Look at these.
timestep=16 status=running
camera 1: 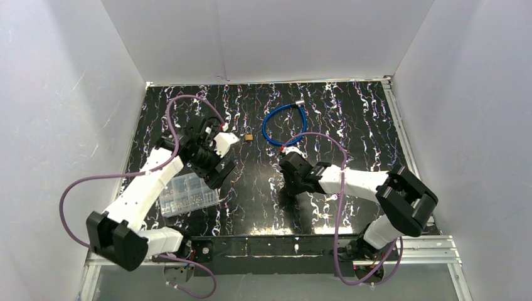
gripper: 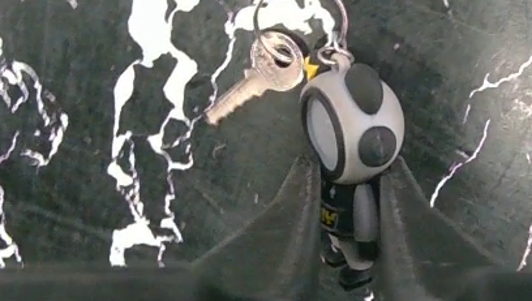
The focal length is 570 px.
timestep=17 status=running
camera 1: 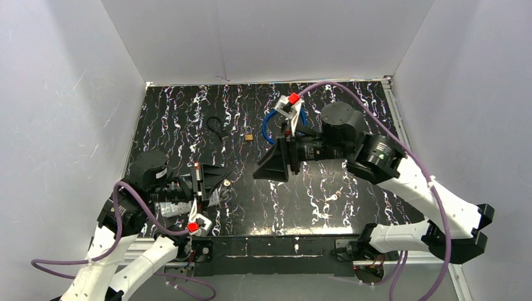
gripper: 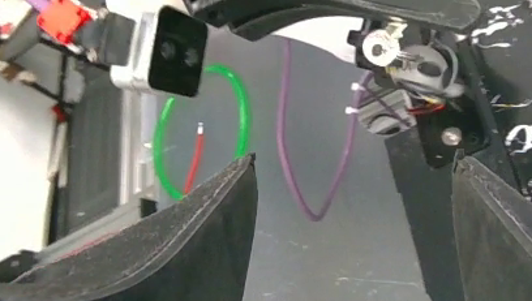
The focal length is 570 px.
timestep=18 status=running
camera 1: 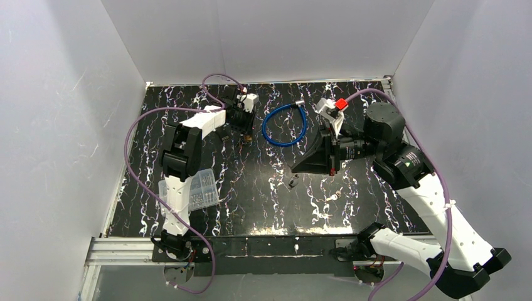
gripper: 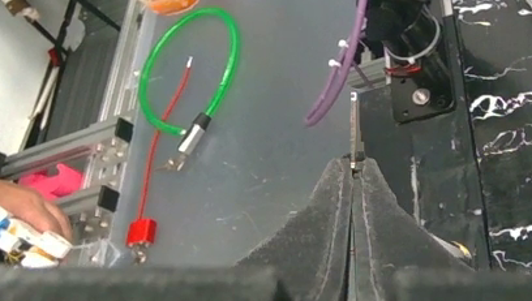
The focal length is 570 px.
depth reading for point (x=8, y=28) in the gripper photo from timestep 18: 258.1 centimeters
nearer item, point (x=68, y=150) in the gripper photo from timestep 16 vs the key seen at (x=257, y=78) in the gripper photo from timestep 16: the key seen at (x=257, y=78) in the gripper photo from timestep 16
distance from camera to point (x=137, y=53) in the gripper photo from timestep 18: 96.3 centimeters
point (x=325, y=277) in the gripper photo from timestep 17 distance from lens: 62.3 centimeters
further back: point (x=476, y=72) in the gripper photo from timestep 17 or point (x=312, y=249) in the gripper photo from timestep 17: point (x=312, y=249) in the gripper photo from timestep 17
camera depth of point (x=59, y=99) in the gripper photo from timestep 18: 263.8 centimeters
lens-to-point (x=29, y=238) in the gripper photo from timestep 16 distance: 19.6 centimeters
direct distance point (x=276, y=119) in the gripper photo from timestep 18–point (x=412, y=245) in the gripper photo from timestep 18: 63.2 centimeters
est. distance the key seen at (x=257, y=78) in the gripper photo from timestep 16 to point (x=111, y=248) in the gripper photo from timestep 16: 7.7 centimeters
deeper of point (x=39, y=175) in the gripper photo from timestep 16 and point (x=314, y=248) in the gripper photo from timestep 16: point (x=39, y=175) in the gripper photo from timestep 16
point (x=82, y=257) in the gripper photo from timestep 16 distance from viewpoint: 19.4 centimeters
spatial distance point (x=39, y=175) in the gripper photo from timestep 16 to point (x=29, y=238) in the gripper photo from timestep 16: 2.5 centimeters
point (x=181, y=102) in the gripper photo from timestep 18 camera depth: 83.9 centimeters
